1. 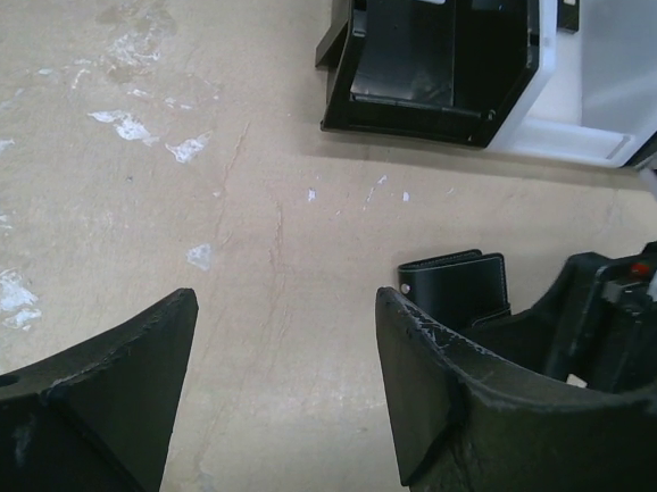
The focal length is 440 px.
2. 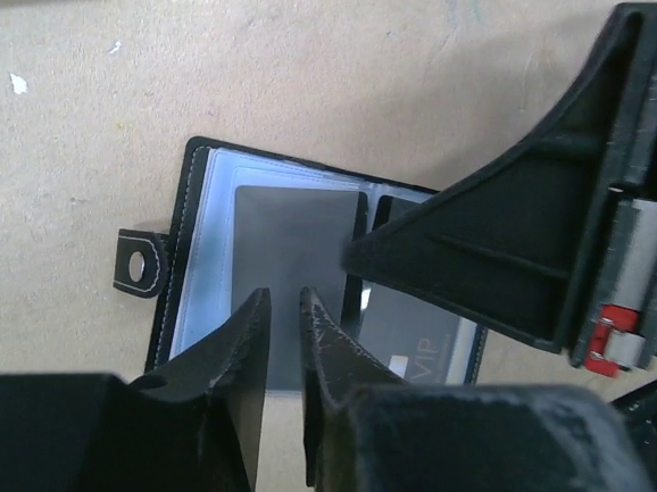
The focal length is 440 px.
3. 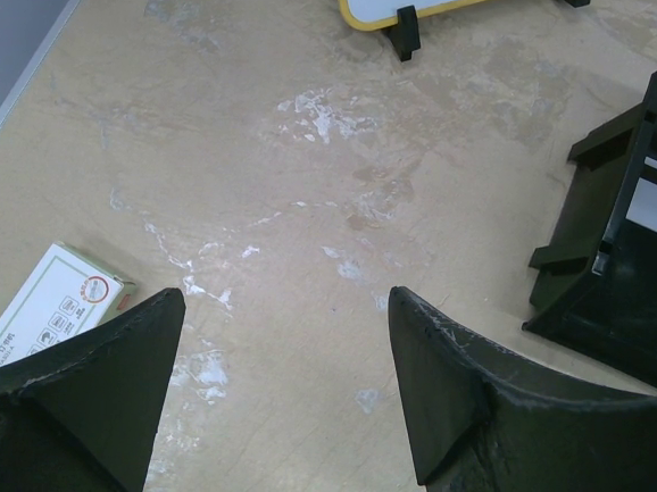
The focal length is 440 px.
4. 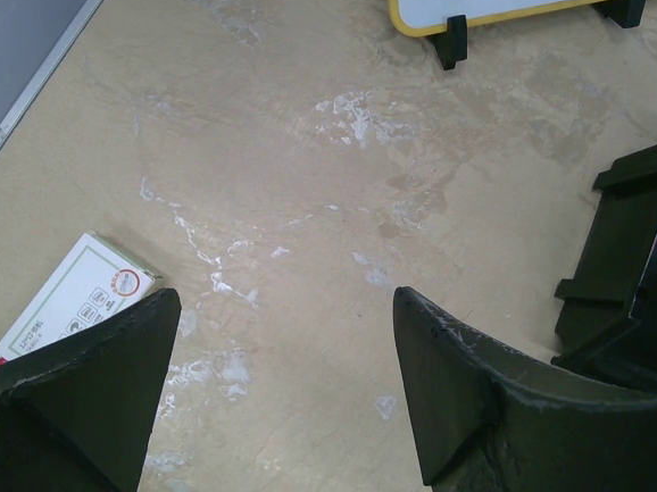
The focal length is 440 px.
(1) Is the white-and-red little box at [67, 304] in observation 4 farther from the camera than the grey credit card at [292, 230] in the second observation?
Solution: yes
